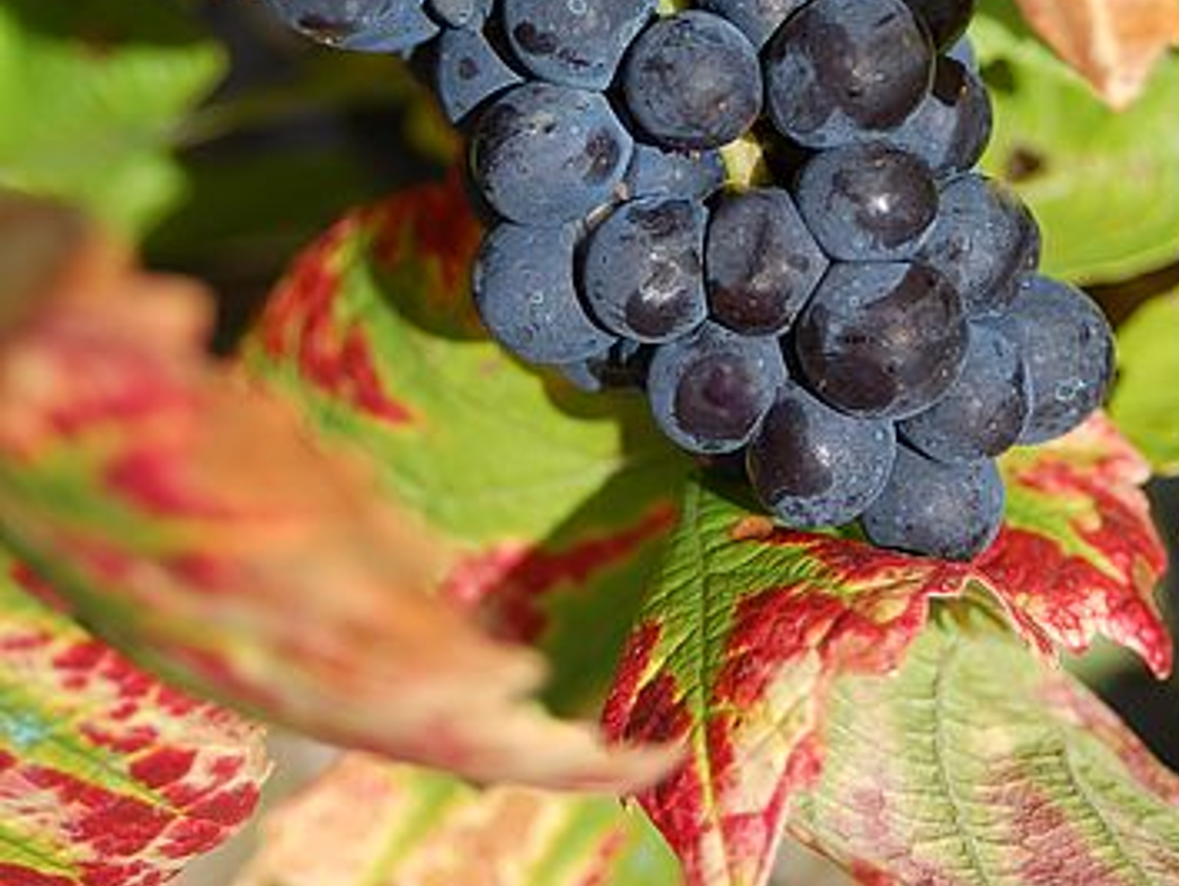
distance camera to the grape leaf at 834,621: 323 millimeters
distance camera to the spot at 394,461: 397 millimeters
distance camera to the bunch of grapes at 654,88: 302 millimeters
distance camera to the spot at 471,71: 312 millimeters
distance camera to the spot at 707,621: 332 millimeters
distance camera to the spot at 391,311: 395 millimeters
